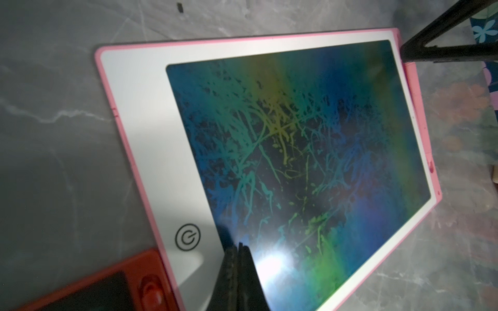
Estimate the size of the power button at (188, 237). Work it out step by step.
Actual span ≈ 1.2 cm
Edges: (175, 233), (199, 240)
Apparent span = √((199 - 175)² + (240 - 233)²) = 25 px
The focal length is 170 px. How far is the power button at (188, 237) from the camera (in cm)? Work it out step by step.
Distance = focal length × actual span / apparent span = 170 × 1.2 / 25 = 8.2 cm
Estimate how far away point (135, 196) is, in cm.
8.0
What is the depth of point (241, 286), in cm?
6.8
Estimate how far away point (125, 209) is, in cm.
7.8
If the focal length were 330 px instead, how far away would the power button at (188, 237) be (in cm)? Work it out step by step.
Distance = focal length × actual span / apparent span = 330 × 1.2 / 25 = 15.8 cm
